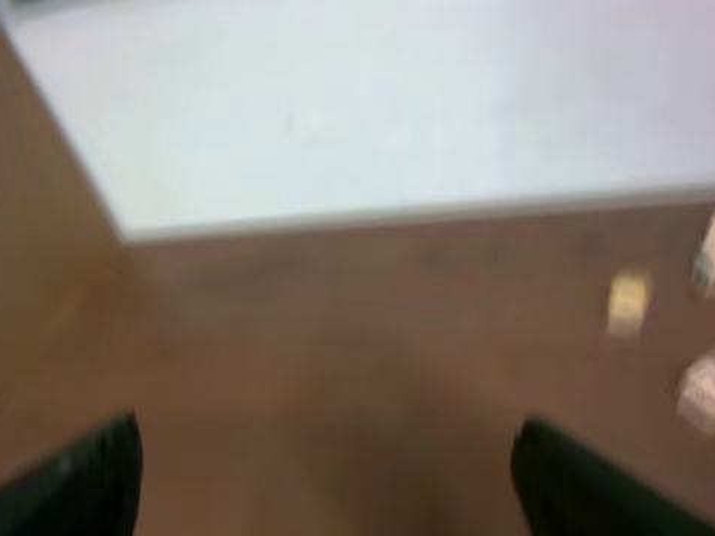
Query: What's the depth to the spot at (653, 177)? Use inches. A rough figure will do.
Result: around 26 in
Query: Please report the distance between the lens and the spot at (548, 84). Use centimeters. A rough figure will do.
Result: around 60 cm
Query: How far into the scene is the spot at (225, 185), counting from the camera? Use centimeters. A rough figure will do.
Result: around 74 cm
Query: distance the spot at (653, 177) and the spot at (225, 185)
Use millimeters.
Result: around 601 mm
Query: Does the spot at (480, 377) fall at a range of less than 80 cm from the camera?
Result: yep
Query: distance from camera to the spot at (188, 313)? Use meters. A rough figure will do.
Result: around 0.64 m
